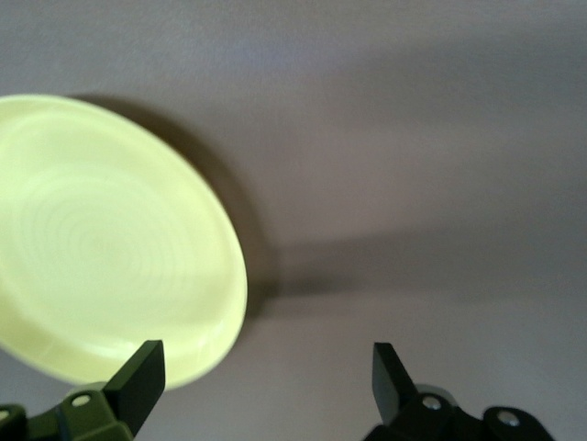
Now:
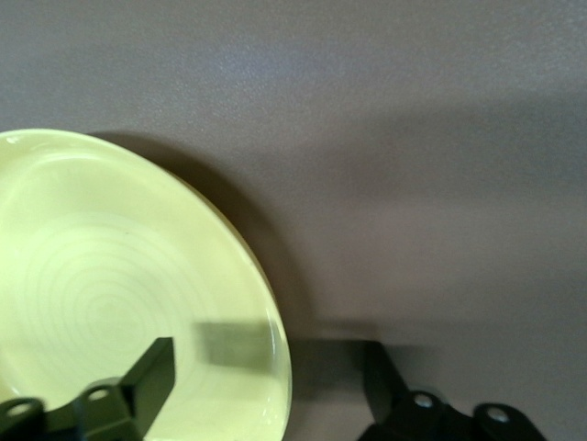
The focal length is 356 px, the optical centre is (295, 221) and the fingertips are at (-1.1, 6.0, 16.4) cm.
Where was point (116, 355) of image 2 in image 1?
[108, 277]
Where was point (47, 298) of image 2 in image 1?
[42, 235]
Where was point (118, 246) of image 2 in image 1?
[102, 191]
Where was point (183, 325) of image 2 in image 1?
[162, 252]
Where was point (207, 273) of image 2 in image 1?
[178, 209]
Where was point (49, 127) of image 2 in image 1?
[26, 92]
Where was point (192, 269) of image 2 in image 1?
[167, 208]
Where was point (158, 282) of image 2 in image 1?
[139, 219]
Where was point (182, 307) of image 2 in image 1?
[161, 238]
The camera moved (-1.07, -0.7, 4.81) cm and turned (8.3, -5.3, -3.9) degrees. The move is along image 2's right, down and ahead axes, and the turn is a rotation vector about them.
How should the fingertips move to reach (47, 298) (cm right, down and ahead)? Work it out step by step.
In image 1: (42, 235)
Lens distortion: small
With the camera's turn undone = (42, 235) rotated by (-8.3, 5.3, 3.9) degrees = (84, 269)
Disparity in x = 84 - 47 = 37 px
Pixels from centre = 84 - 295 = -211 px
Depth = (focal length × move right - pixels from centre × move ahead) / disparity = (356 × (-1.07) - (-211) × 4.81) / 37 = (-380.92 - (-1014.91)) / 37 = 633.99 / 37 = 17.1 cm
Right of the camera ≈ -12.1 cm
Down from the camera ≈ 3.7 cm
From the fingertips = (right, down, depth) - fingertips = (-12.1, 3.7, 17.1) - (-1.1, 6.0, 16.4) = (-11.0, -2.3, 0.7) cm
Would closing now pinch that exact spot? no
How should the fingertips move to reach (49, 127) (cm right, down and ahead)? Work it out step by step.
In image 1: (26, 92)
Lens distortion: small
With the camera's turn undone = (26, 92) rotated by (-8.3, 5.3, 3.9) degrees = (91, 139)
Disparity in x = 91 - 49 = 42 px
Pixels from centre = 91 - 295 = -204 px
Depth = (focal length × move right - pixels from centre × move ahead) / disparity = (356 × (-1.07) - (-204) × 4.81) / 42 = (-380.92 - (-981.24)) / 42 = 600.32 / 42 = 14.3 cm
Right of the camera = (x - centre x) × depth / focal length = (49 - 295) × 14.3 / 356 = -9.9 cm
Down from the camera = (y - centre y) × depth / focal length = (127 - 221) × 14.3 / 356 = -3.8 cm
From the fingertips = (right, down, depth) - fingertips = (-9.9, -3.8, 14.3) - (-1.1, 6.0, 16.4) = (-8.8, -9.8, -2.1) cm
Would closing now pinch that exact spot? no
